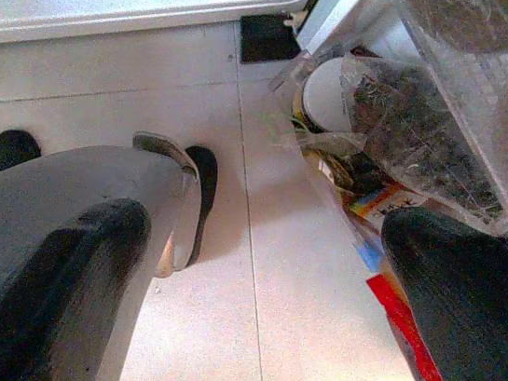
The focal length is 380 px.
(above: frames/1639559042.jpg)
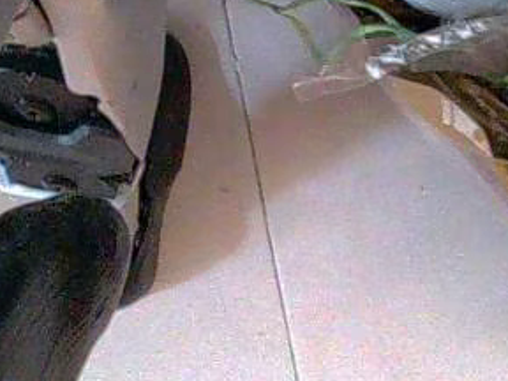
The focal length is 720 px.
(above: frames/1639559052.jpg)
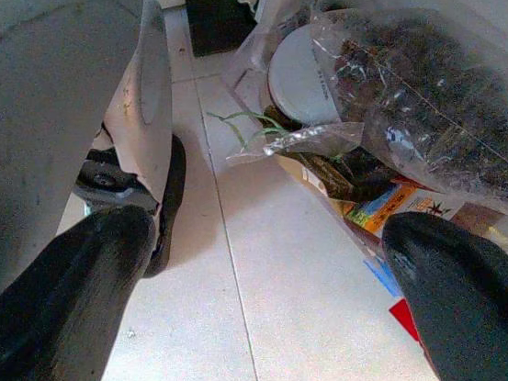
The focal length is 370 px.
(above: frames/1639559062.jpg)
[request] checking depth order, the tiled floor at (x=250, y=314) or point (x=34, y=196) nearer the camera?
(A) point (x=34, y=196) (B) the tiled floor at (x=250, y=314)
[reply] A
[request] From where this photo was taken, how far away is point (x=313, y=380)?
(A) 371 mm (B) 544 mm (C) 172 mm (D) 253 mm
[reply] B
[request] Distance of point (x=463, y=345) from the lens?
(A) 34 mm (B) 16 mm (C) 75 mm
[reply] C
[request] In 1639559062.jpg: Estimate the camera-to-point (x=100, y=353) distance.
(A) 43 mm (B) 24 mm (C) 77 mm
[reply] C
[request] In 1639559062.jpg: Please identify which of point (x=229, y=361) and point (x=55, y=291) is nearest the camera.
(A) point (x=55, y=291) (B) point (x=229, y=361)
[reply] A
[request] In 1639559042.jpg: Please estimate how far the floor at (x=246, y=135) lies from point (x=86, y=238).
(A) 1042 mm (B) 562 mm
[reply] B
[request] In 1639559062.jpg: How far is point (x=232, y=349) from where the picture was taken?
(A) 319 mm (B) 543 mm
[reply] B
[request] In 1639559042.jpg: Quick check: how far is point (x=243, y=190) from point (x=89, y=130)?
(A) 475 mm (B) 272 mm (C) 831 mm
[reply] B
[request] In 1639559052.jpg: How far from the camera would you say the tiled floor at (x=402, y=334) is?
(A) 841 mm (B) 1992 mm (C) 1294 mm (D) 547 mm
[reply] D
